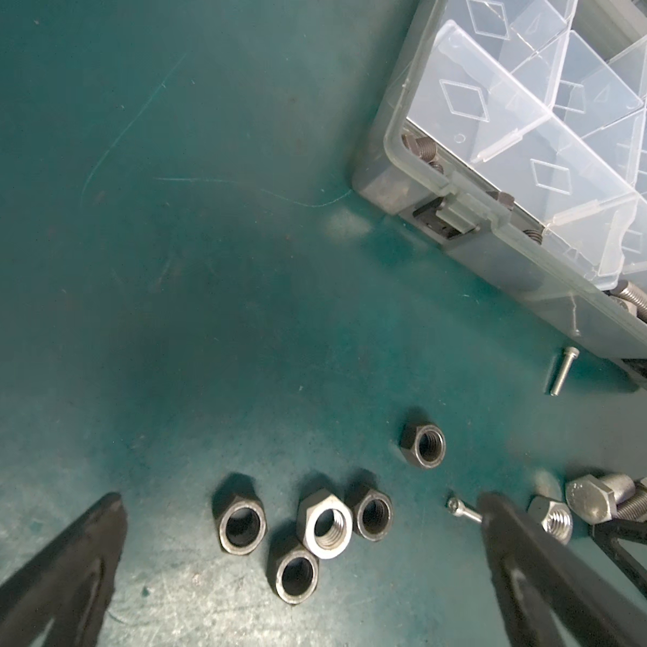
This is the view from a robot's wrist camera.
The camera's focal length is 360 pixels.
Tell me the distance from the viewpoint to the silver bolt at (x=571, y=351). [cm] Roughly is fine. 25 centimeters
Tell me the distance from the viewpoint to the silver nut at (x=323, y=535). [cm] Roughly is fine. 17 centimeters
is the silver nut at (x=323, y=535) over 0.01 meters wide yes
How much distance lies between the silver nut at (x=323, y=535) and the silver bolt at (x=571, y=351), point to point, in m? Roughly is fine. 0.21 meters
